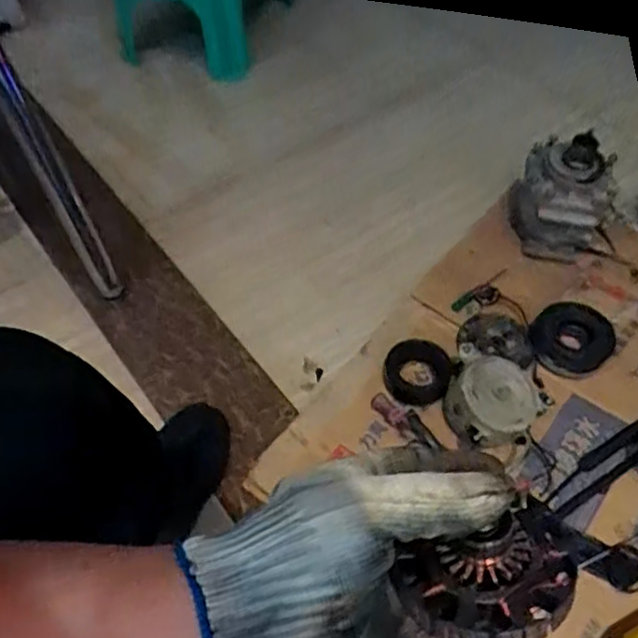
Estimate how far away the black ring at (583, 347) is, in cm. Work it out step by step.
Edges: (529, 340), (616, 340)
Real span ≈ 12.6 cm
Apparent span = 616 - 529 = 87 px
Focal length ≈ 670 px
Distance from the camera = focal length * real span / apparent span = 670 * 12.6 / 87 = 97.0 cm
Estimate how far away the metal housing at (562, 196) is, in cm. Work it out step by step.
Edges: (556, 137), (556, 261)
Real span ≈ 19.8 cm
Apparent span = 261 - 137 = 124 px
Distance from the camera = focal length * real span / apparent span = 670 * 19.8 / 124 = 107.0 cm
